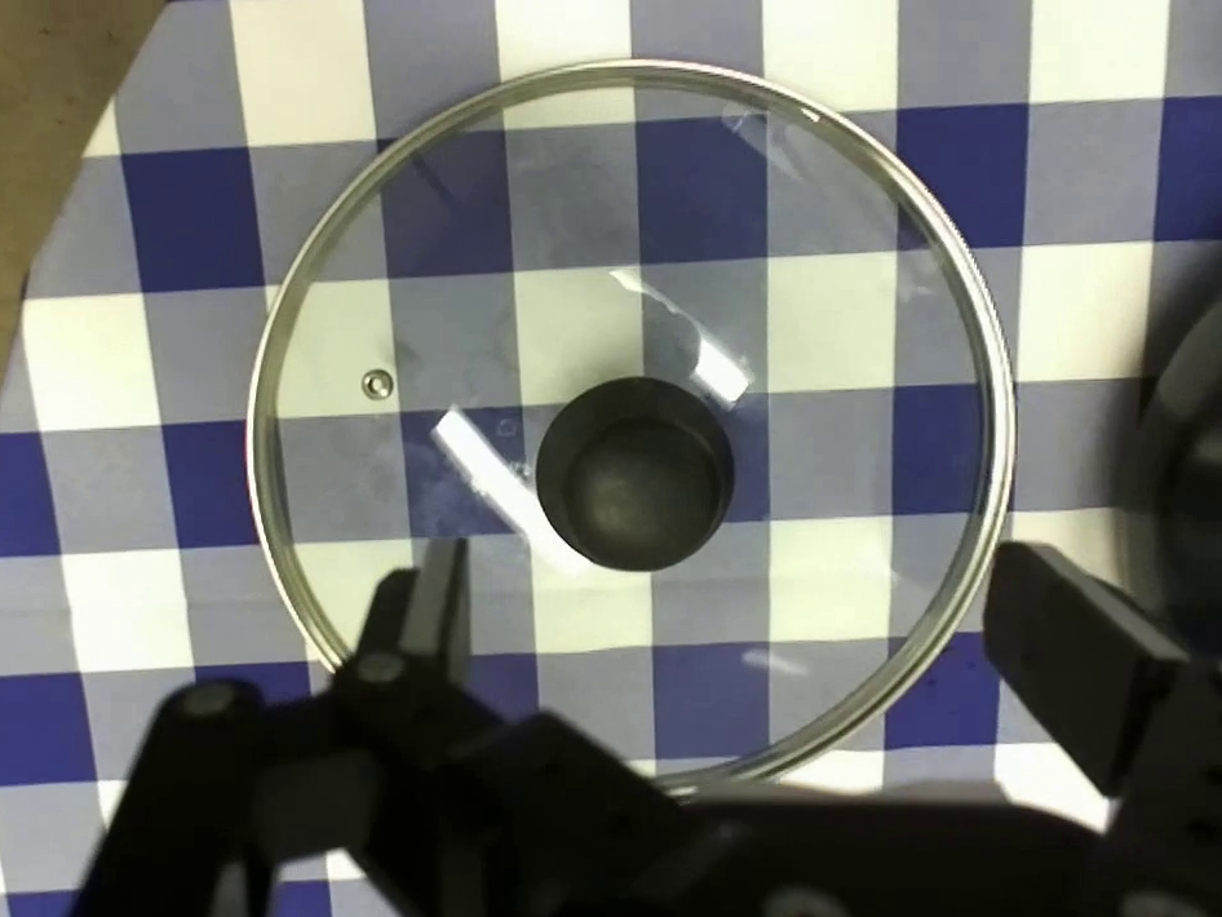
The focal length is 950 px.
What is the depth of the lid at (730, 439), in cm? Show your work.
Actual size ≈ 24.8 cm
Endpoints: (285, 278), (998, 536)
Apparent size = √((998 − 285)² + (536 − 278)²) = 758 px
Depth = focal length × actual size ÷ apparent size = 950 × 24.8 ÷ 758 = 31.1 cm
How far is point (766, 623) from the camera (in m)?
0.33
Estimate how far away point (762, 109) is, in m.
0.29
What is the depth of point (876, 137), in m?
0.30
